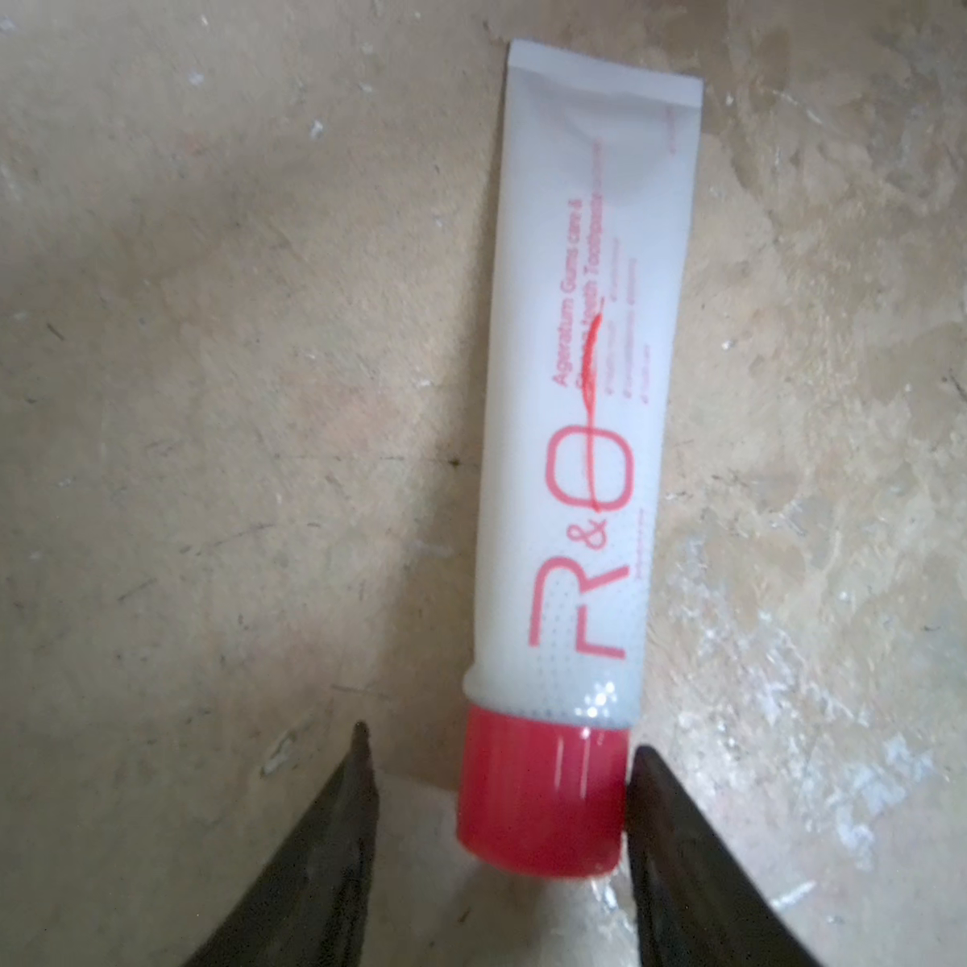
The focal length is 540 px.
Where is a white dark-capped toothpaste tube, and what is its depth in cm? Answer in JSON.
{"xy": [603, 126], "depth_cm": 12.8}
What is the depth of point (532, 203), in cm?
11.3
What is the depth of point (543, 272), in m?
0.106
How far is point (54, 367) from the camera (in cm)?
10.3
